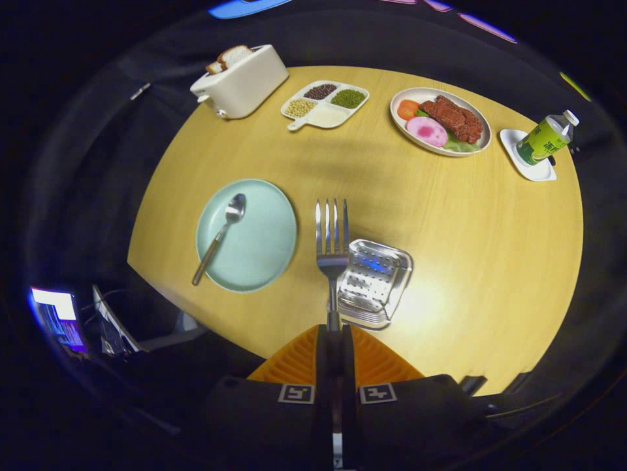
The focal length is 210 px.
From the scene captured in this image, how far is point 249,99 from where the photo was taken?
38.7 centimetres

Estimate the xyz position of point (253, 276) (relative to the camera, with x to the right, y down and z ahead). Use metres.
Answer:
(-0.103, 0.078, 0.350)

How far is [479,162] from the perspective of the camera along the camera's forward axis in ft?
0.896

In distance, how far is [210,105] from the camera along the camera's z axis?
377mm

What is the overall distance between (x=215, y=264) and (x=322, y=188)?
252 millimetres

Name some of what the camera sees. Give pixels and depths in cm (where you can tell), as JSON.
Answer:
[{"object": "pale green plate", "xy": [259, 252], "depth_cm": 35.5}, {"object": "metal fork", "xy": [333, 261], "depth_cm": 15.1}, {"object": "white toaster", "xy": [240, 82]}, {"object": "perforated metal cutlery holder", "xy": [374, 282], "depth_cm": 27.7}, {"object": "green bottle", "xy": [544, 137]}, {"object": "round wooden table", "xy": [469, 261], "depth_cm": 25.7}]

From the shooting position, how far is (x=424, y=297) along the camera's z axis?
26.9cm

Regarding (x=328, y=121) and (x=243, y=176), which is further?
(x=243, y=176)

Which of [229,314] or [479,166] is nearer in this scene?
[479,166]

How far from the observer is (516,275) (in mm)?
222

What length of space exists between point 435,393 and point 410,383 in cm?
1.2

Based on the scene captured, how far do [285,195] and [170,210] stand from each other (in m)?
0.331

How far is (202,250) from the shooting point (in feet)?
1.231

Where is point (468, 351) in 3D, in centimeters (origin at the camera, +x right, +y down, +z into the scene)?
(24.2, 21.3, 22.5)

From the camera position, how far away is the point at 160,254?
0.446 metres

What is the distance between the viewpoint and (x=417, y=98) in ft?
1.045

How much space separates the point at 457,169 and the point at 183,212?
1.875 feet

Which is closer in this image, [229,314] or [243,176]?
[229,314]
